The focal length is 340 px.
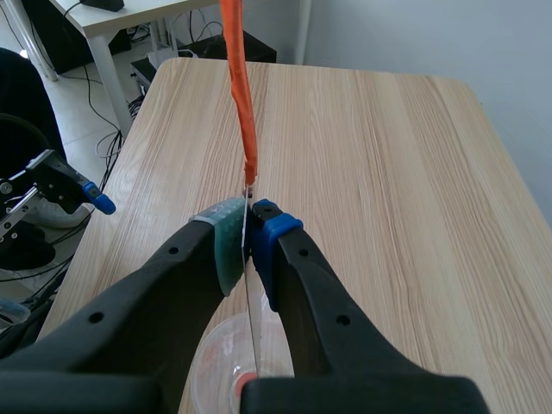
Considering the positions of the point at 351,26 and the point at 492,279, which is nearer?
the point at 492,279

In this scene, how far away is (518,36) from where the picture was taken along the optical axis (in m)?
0.704

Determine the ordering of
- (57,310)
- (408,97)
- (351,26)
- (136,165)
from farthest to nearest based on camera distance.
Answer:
1. (351,26)
2. (408,97)
3. (136,165)
4. (57,310)

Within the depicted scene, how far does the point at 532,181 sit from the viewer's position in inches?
30.39

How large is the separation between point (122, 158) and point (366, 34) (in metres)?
0.893

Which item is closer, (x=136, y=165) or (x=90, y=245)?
(x=90, y=245)

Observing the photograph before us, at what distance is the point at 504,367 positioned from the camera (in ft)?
1.117

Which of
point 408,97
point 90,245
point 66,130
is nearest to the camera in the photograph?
point 90,245

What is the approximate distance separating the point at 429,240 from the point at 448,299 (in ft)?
0.262

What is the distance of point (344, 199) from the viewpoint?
466 millimetres

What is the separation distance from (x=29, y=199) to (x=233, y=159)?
0.259 meters

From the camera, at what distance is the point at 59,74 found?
1916 millimetres

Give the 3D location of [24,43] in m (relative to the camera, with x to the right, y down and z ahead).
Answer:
(-1.389, -0.876, 1.801)

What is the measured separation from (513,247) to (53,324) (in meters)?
0.546

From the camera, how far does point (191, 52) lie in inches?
44.83

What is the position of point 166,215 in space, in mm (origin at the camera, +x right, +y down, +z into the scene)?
(-147, 13, 434)

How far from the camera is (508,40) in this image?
0.724 m

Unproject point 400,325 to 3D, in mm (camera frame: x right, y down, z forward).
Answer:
(129, 130, 362)

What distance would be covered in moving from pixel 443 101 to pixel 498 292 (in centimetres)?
38.0

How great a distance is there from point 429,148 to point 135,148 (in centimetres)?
45.8

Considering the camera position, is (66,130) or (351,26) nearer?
(351,26)

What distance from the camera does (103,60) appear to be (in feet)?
2.588

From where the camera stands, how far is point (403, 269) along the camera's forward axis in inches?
15.90
